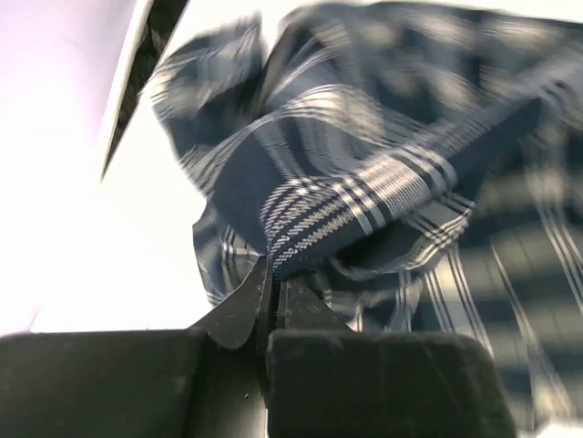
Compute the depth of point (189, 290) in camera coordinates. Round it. 50 centimetres or so.
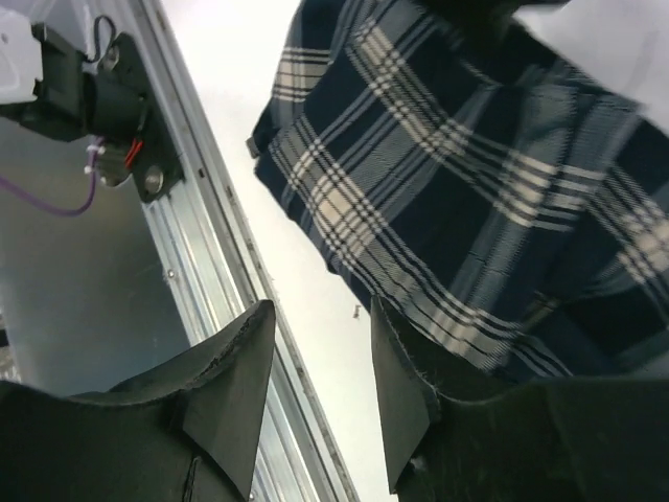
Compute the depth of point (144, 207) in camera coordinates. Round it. 48 centimetres or so.
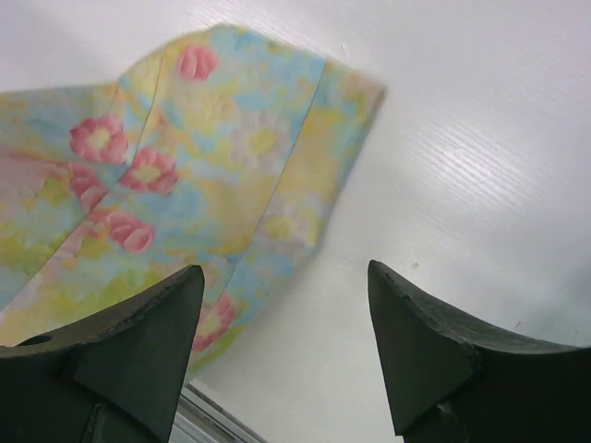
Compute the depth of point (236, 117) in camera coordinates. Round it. 30 centimetres or so.
